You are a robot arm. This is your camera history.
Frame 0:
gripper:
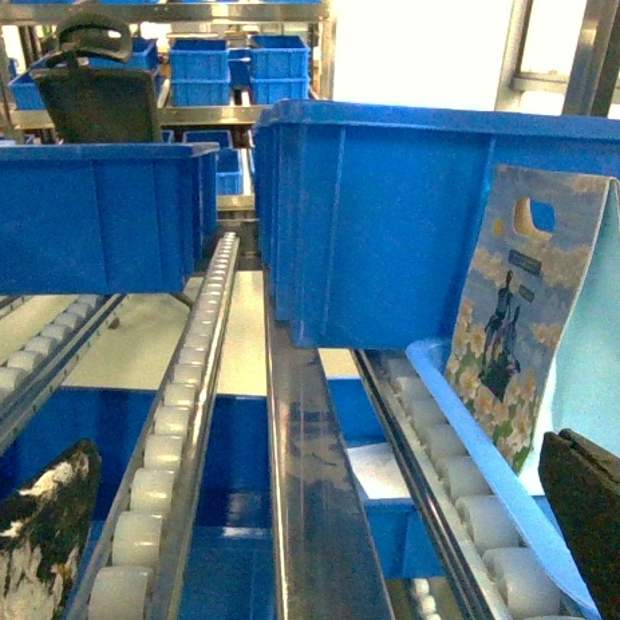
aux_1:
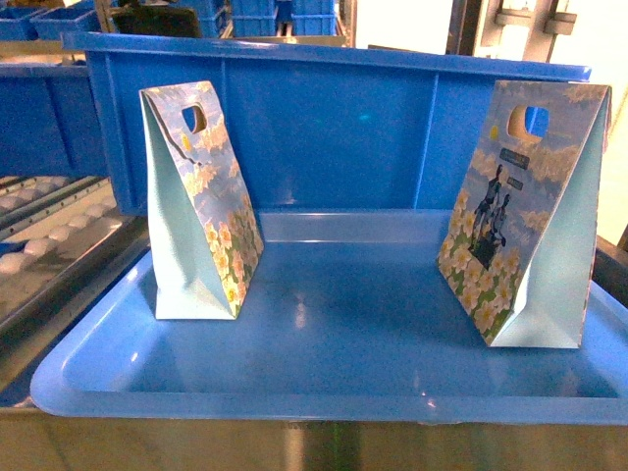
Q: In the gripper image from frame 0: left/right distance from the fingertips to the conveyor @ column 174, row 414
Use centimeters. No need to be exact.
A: 8cm left
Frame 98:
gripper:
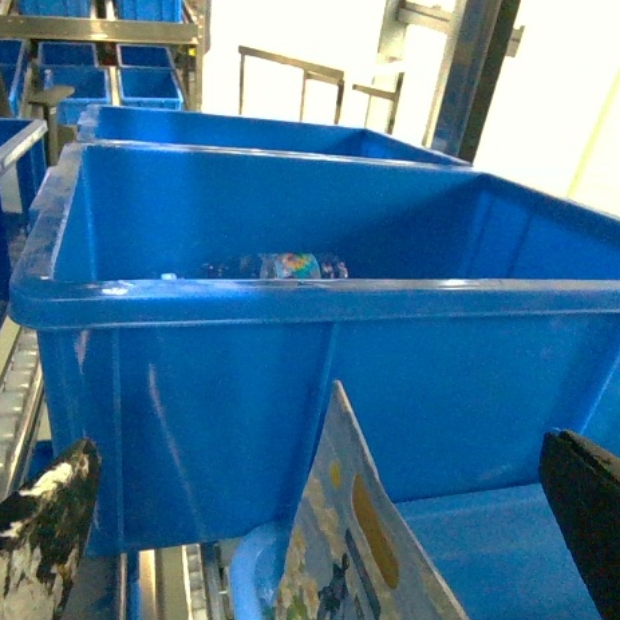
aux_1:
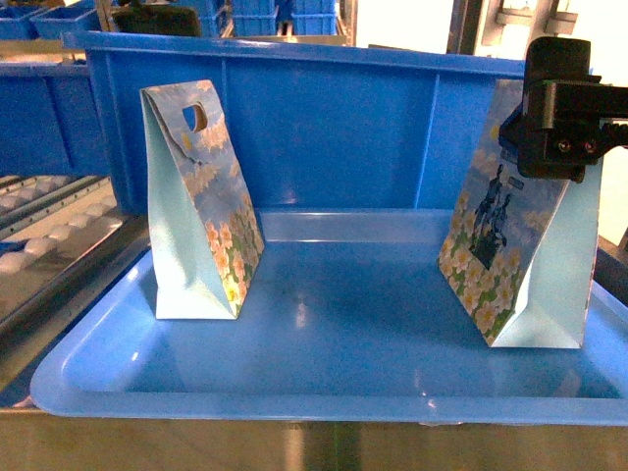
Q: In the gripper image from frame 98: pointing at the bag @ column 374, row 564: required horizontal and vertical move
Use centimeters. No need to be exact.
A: 2cm right; 10cm down
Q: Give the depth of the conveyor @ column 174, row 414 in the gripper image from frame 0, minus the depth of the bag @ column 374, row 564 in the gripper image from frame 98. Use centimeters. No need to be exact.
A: 19cm
